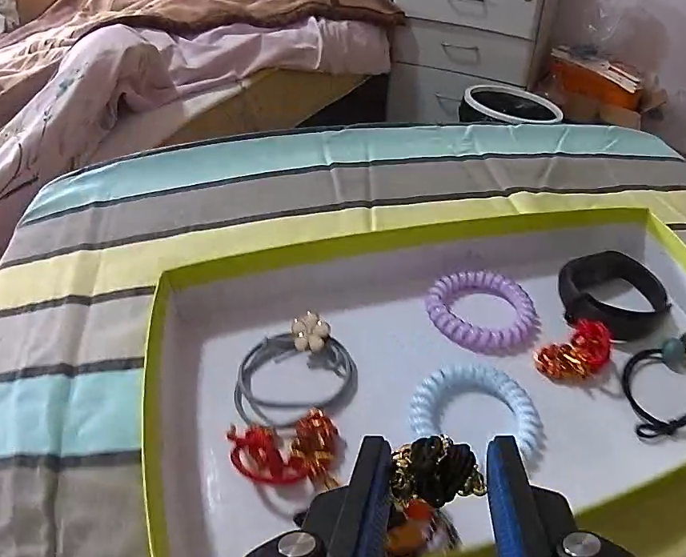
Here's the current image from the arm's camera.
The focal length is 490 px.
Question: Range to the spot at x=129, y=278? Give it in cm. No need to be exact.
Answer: Close to 27 centimetres.

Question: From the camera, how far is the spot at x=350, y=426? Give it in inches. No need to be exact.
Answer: The spot at x=350, y=426 sits about 8 inches away.

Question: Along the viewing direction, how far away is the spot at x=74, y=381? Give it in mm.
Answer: About 212 millimetres from the camera.

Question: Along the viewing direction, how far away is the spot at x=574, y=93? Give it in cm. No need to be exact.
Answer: 127 centimetres, roughly.

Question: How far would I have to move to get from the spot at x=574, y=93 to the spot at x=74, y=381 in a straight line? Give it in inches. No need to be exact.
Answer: Straight line: 57 inches.

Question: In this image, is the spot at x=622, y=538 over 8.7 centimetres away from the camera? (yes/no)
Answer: Yes.

